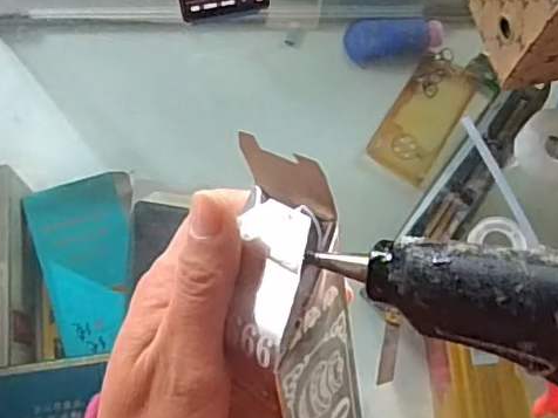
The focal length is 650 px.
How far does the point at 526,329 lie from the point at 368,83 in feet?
2.056

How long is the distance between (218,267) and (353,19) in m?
0.618

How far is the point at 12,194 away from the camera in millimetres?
633

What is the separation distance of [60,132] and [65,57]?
3.58 inches

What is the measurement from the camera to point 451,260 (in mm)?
180

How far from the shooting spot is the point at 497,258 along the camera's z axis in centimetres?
17.6

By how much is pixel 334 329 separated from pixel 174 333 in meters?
0.056

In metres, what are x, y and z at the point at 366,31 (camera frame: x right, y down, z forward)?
(0.105, -0.215, 0.767)

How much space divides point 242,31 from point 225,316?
1.979ft

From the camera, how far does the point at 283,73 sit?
0.773 meters

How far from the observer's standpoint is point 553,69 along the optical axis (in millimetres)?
492

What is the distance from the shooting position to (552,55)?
46.5 centimetres

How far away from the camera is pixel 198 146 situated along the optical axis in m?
0.763

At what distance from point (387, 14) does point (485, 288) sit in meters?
0.661

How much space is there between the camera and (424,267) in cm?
18.3

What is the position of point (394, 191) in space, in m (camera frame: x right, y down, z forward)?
(0.128, -0.022, 0.727)

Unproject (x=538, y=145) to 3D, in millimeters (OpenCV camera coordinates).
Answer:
(196, -49, 494)

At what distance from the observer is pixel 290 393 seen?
0.723ft
